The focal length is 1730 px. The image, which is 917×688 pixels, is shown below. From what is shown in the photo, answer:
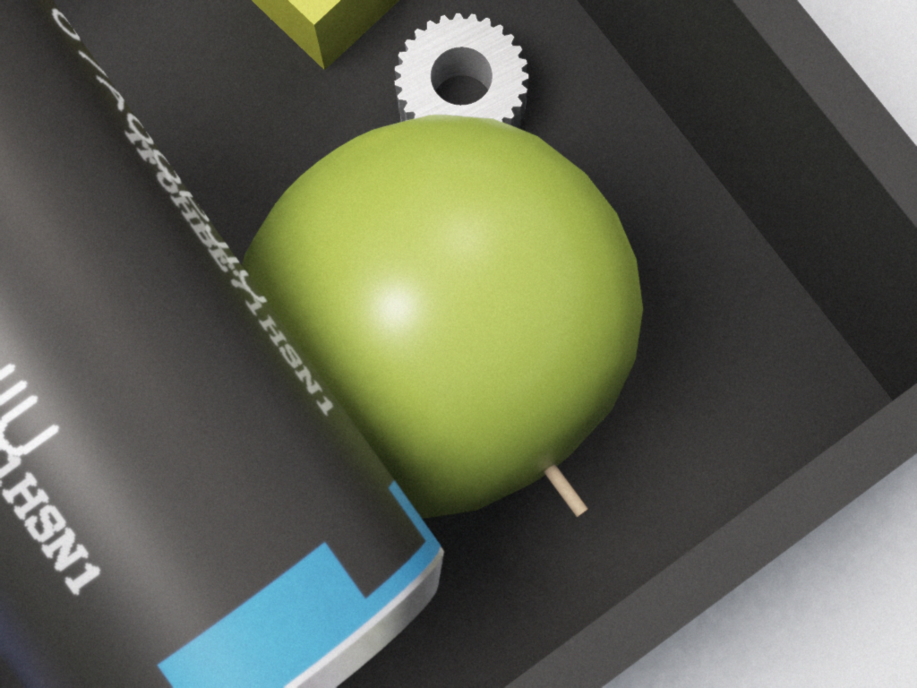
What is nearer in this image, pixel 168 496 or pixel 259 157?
pixel 168 496

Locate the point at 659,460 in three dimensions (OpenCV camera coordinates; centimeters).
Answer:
(4.1, 2.4, 35.7)

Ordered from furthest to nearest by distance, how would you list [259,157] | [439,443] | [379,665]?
[259,157] → [379,665] → [439,443]

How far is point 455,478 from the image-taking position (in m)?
0.30

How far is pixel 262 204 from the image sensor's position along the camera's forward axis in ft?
1.21

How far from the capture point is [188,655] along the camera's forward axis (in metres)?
0.25

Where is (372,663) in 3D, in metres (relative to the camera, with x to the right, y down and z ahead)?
(-0.017, 0.064, 0.349)

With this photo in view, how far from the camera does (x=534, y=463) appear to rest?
1.010 ft

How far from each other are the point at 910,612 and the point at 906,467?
0.098ft

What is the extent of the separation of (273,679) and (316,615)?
0.43 inches

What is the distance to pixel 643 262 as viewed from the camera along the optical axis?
36.6 cm

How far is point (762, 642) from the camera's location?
1.156 feet

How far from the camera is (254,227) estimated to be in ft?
1.21

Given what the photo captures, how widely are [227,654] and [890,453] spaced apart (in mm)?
114

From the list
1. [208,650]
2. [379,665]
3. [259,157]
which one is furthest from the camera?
[259,157]

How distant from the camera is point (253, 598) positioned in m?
0.25

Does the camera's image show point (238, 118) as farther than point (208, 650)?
Yes

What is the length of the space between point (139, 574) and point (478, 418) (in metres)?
0.07

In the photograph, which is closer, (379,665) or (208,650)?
(208,650)

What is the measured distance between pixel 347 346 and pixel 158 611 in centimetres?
6.3

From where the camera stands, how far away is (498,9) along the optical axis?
37.9cm

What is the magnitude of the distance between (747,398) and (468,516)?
0.206 feet

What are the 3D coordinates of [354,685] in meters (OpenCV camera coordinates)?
(-0.021, 0.069, 0.348)
